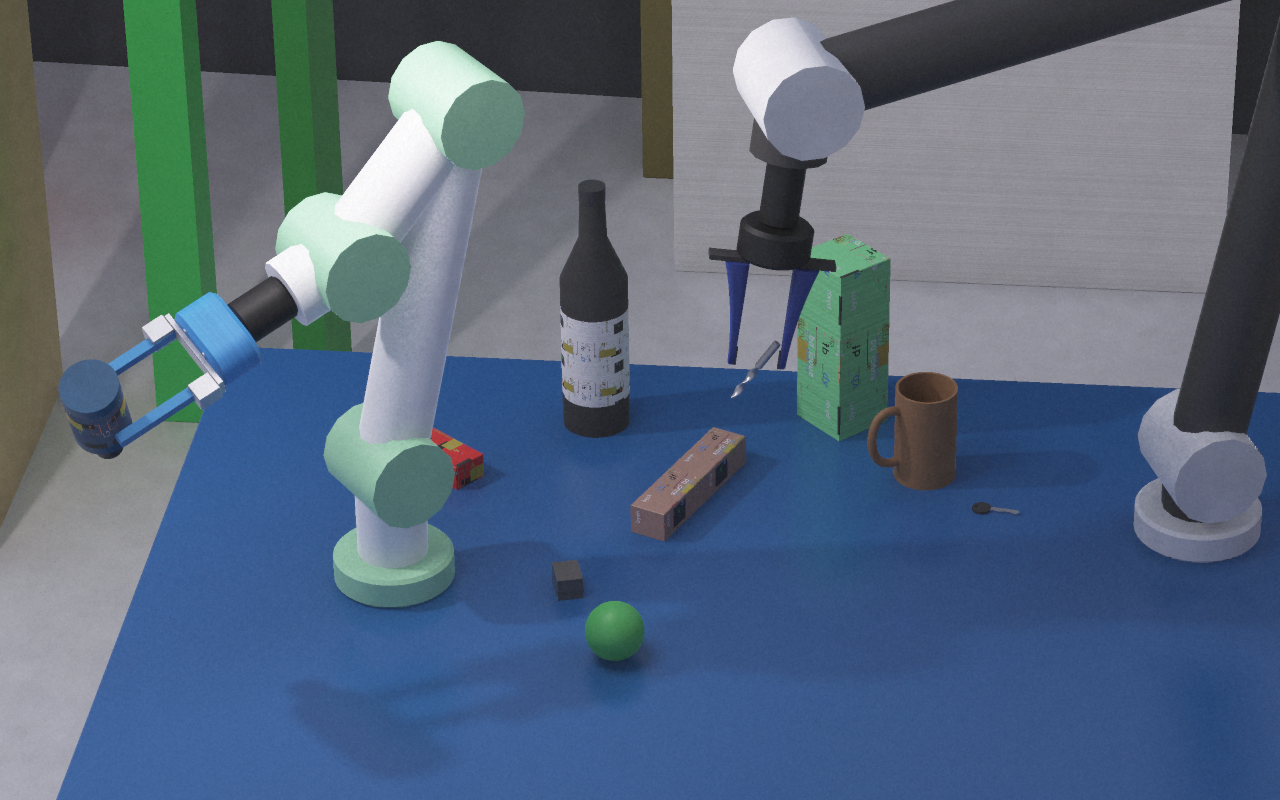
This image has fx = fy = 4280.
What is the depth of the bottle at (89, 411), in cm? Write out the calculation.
Real size ≈ 5.9 cm
Edges: (68, 419), (125, 400)
Apparent size = √((125 - 68)² + (419 - 400)²) = 60 px
Depth = focal length × real size / apparent size = 4280 × 5.9 / 60 = 420.9 cm
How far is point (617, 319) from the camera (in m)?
4.748
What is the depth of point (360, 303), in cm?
431.2
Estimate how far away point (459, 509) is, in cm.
469.0
